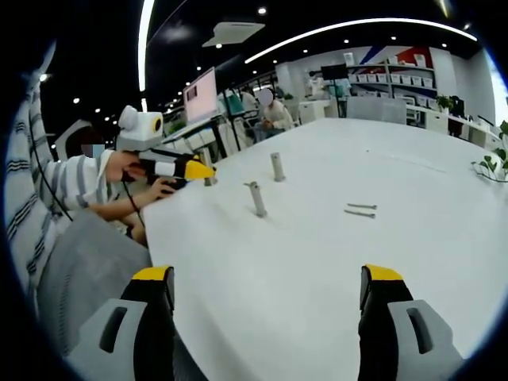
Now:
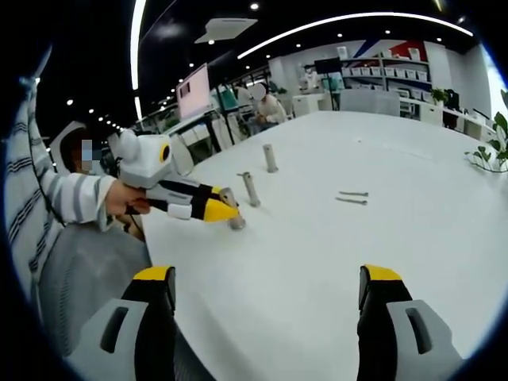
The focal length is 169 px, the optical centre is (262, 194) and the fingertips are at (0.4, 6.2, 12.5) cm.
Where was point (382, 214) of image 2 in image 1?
[389, 225]
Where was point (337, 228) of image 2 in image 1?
[345, 241]
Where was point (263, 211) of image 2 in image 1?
[269, 221]
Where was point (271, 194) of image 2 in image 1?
[277, 203]
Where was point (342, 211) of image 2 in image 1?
[349, 222]
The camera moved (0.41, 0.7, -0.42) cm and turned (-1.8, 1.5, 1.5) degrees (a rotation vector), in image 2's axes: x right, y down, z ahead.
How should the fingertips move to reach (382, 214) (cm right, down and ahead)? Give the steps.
Match in image 1: (389, 225)
Lens distortion: too large to triangulate
Depth ~ 20.1 cm
Right of the camera ~ 17.6 cm
Down from the camera ~ 3.0 cm
From the fingertips = (right, down, depth) - fingertips = (17.6, 3.0, 20.1) - (0.4, 6.2, 12.5) = (17.2, -3.2, 7.6) cm
Would the fingertips close on that exact spot? no
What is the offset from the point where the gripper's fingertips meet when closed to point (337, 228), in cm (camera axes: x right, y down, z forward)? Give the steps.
Match in image 1: (345, 241)
Lens distortion: too large to triangulate
Depth ~ 21.0 cm
Right of the camera ~ 10.3 cm
Down from the camera ~ 4.6 cm
From the fingertips = (right, down, depth) - fingertips = (10.3, 4.6, 21.0) - (0.4, 6.2, 12.5) = (9.9, -1.6, 8.5) cm
Would the fingertips close on that exact spot? no
